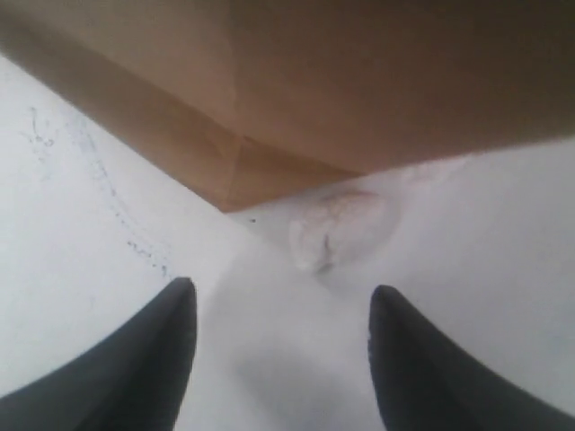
1. If I'm looking through this camera, how far away is the surface at (48, 230)?
130 mm
2. Please give distance of the surface at (506, 162) from the surface at (462, 320).
52 mm
3. Estimate the distance between the camera and the surface at (291, 346).
131 mm
4. Judge whether the surface at (474, 185) lies more than 300 mm away from the camera. Return a boolean.
false
5. From this vantage point, how far off is the surface at (561, 277)?
139 mm
6. How far off is the surface at (416, 204) from whoever took this picture?
139 mm
7. How far off is the surface at (506, 162) from whoever took this picture?
142 mm
